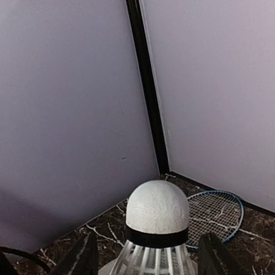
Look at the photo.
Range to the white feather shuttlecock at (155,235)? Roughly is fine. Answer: 3 inches or so.
